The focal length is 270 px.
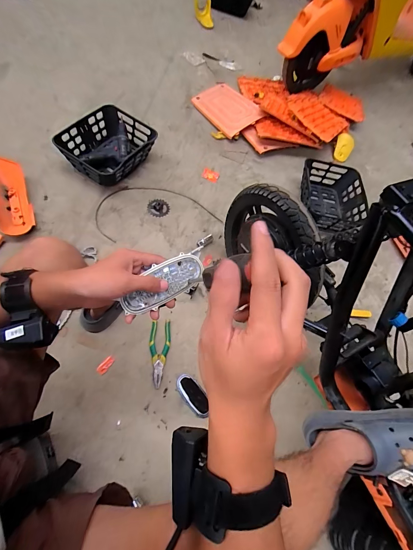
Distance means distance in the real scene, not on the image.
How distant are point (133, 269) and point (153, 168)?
87.5 centimetres

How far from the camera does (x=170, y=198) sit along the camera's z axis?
1.090m

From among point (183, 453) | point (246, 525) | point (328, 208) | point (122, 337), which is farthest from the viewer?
point (328, 208)

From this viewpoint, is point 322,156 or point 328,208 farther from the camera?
point 322,156

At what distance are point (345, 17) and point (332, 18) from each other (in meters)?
0.065

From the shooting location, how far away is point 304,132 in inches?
50.80

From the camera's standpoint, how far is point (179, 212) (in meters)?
1.074

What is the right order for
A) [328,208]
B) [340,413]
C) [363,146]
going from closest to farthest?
1. [340,413]
2. [328,208]
3. [363,146]

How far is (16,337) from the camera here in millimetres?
327

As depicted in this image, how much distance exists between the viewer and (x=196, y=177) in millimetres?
1166

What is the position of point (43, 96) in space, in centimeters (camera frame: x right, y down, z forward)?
(-76.2, -83.6, 125.6)

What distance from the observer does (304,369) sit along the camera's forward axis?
34.71 inches

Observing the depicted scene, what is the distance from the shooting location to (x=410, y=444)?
1.538 feet

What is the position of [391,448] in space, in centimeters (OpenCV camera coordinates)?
(32.8, 30.8, 47.8)

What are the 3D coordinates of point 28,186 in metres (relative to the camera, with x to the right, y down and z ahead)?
(-0.665, -0.330, 1.005)

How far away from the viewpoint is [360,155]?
1.575 m

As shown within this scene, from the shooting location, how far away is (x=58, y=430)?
2.286ft

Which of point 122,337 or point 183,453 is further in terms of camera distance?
point 122,337

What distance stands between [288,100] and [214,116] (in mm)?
377

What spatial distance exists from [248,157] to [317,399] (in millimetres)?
1040

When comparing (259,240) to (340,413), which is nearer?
(259,240)

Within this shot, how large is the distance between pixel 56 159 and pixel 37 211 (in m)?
0.267

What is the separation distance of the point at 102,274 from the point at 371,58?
2069mm
